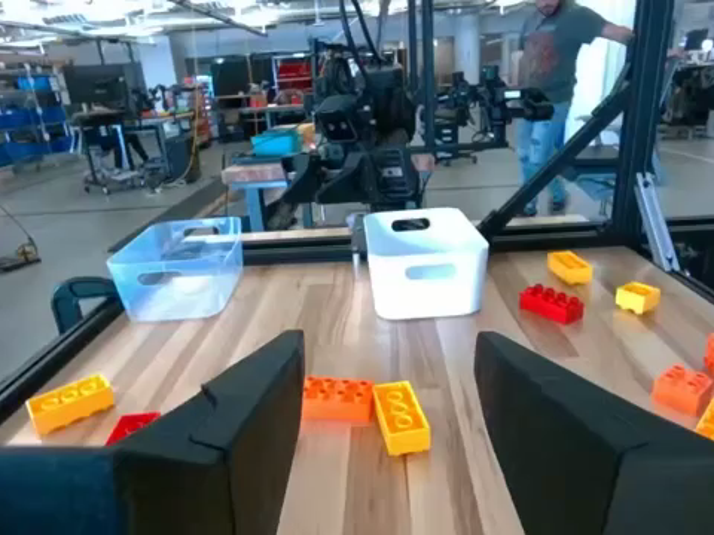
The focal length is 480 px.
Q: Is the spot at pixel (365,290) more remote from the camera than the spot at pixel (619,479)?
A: Yes
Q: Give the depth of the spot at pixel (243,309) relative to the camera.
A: 62.5 cm
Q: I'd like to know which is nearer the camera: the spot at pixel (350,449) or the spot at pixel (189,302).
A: The spot at pixel (350,449)
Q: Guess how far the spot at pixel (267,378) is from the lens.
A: 7.9 cm
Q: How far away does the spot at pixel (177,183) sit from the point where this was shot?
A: 458.9 cm
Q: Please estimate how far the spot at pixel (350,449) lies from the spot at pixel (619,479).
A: 33.7 cm
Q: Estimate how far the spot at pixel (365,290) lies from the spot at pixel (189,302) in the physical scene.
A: 22.8 cm
